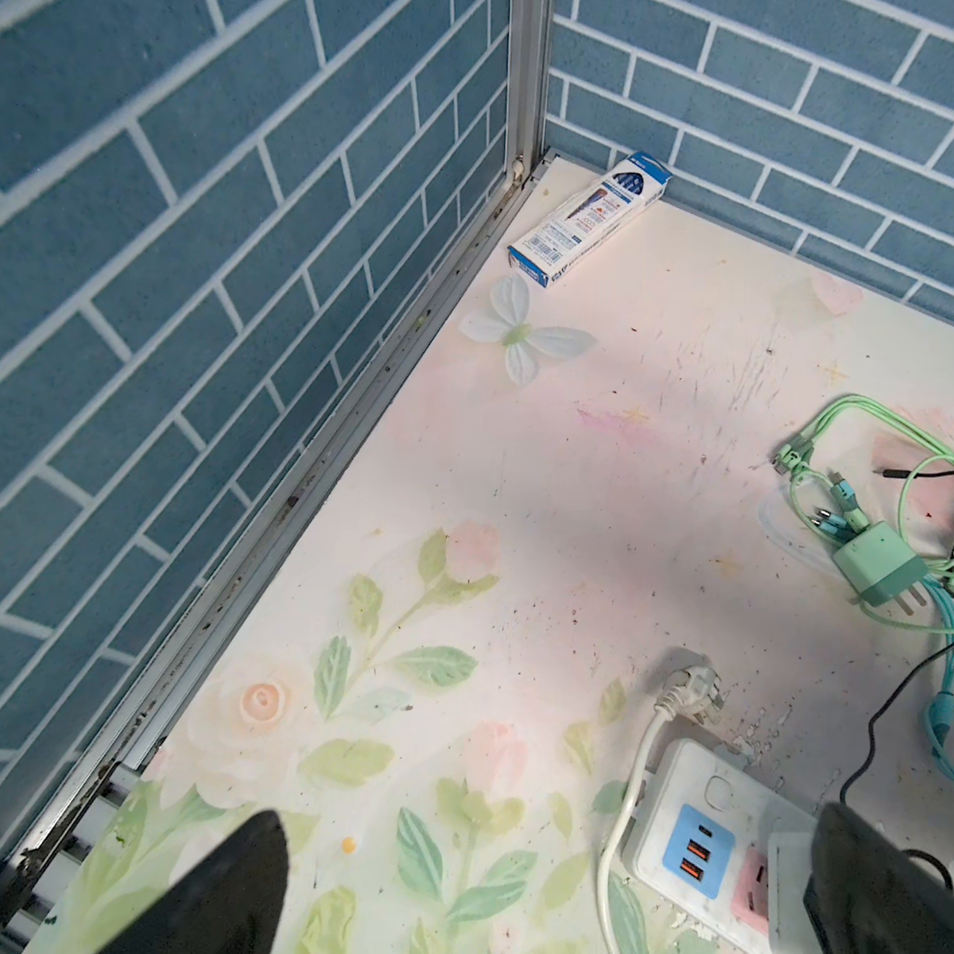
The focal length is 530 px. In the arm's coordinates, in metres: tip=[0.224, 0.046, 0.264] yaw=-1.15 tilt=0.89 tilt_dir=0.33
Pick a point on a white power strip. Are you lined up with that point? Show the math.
White power strip: pixel (706, 820)
Spot straight below the gripper: (488, 795)
Gap right in the image ≈ 0.126 m
Gap up in the image ≈ -0.013 m
Image right, in the arm's axes = (cos(yaw), sin(yaw)) = (cos(-1.15), sin(-1.15)) = (0.408, -0.913)
Image up, in the arm's axes = (-sin(yaw), cos(yaw)) = (0.913, 0.408)
Move = gap right × image right + gap up × image up = 0.126 × (0.408, -0.913) + (-0.013) × (0.913, 0.408) = (0.040, -0.120) m
Target = tip + move = (0.224, 0.046) + (0.040, -0.120) = (0.264, -0.074) m
Length of the move = √(0.040² + (-0.120)²) = 0.126 m
Lined up (within 0.02 m)? 0.126 ≥ 0.02, so no
